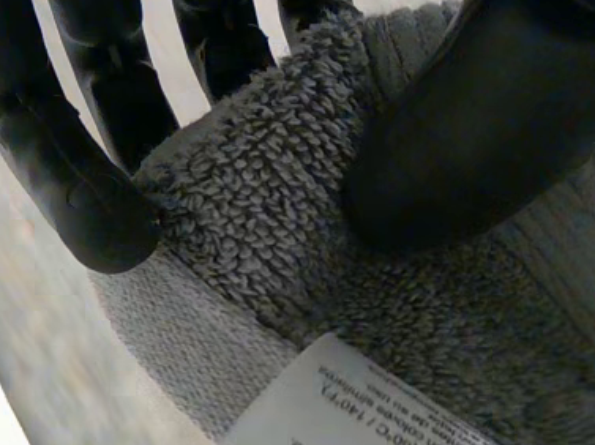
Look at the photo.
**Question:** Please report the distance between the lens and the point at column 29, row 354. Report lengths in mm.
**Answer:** around 696mm

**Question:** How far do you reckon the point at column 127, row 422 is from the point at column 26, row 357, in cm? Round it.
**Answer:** around 14cm

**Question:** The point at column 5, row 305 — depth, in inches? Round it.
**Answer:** around 28in

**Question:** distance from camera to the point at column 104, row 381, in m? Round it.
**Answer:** around 0.69m

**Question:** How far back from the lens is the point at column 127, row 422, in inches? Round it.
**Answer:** around 27in

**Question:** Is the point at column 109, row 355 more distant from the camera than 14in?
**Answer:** yes

